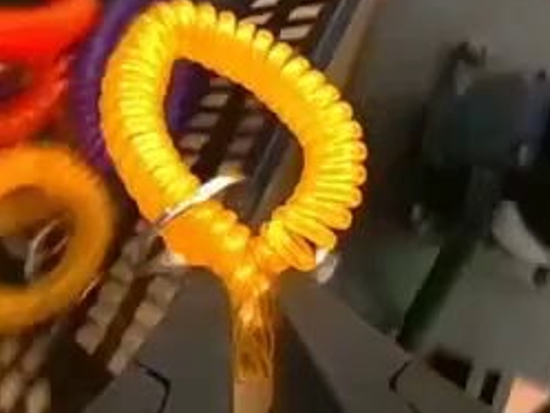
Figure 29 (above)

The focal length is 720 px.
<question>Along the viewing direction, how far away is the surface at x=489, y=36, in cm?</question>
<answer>24.6 centimetres, roughly.</answer>
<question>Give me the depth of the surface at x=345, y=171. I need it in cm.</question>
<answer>The depth is 12.0 centimetres.</answer>
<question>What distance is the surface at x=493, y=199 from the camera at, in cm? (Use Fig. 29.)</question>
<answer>The camera is 19.1 centimetres from the surface at x=493, y=199.</answer>
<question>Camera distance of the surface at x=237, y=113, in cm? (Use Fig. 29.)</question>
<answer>Its depth is about 19.8 centimetres.</answer>
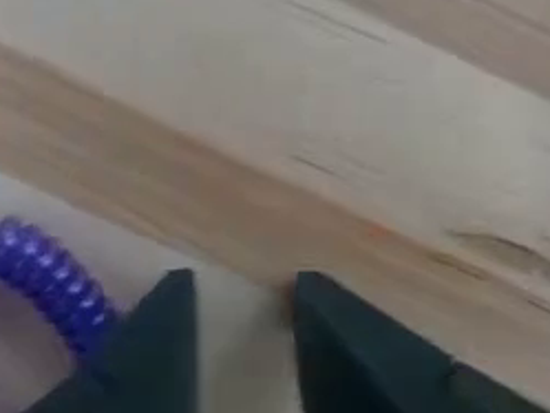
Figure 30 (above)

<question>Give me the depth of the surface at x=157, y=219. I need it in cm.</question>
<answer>Close to 10.3 centimetres.</answer>
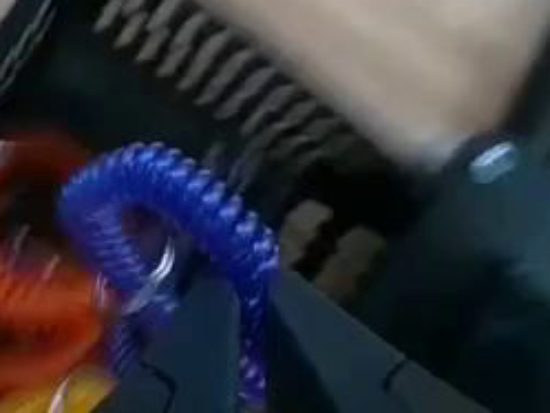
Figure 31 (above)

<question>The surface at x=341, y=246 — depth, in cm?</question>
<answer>I'd say 22.6 centimetres.</answer>
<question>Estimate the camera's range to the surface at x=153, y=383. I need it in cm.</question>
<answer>About 6.9 centimetres from the camera.</answer>
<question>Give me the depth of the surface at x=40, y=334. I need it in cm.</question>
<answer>I'd estimate 17.5 centimetres.</answer>
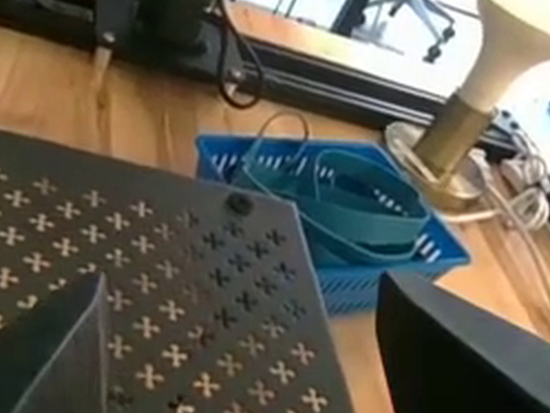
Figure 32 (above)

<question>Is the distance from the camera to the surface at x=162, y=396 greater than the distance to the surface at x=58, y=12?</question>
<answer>No.</answer>
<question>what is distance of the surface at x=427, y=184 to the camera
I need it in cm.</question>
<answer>Looks like 61.0 centimetres.</answer>
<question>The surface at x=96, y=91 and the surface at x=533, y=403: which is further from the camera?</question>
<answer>Farther: the surface at x=96, y=91</answer>
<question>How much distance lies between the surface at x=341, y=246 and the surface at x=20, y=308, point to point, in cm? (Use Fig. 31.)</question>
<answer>Straight line: 10.1 centimetres.</answer>
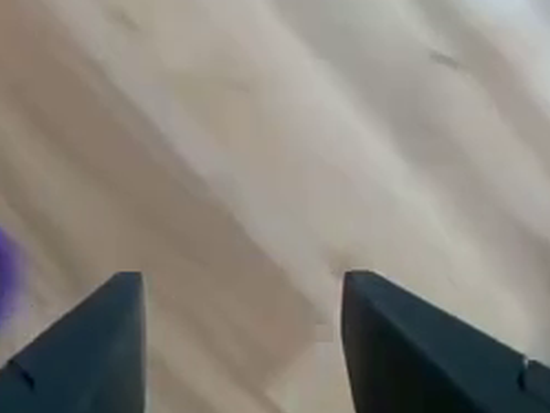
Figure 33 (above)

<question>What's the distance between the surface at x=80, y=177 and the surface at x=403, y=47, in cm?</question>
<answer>~12.1 centimetres</answer>
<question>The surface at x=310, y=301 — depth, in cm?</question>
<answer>Looks like 23.7 centimetres.</answer>
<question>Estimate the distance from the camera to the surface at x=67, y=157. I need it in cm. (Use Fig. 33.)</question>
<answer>It's 20.6 centimetres away.</answer>
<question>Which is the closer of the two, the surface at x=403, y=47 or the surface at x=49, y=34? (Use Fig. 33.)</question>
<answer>The surface at x=49, y=34 is closer.</answer>
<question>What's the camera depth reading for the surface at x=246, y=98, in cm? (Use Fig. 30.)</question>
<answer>I'd say 10.1 centimetres.</answer>
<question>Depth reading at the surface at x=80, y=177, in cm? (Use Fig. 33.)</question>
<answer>About 20.8 centimetres.</answer>
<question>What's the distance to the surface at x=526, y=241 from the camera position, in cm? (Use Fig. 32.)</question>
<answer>Close to 62.0 centimetres.</answer>
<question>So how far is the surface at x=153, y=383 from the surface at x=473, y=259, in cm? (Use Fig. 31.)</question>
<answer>I'd say 17.0 centimetres.</answer>
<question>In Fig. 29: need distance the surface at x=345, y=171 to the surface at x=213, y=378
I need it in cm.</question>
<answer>It comes to 5.7 centimetres.</answer>
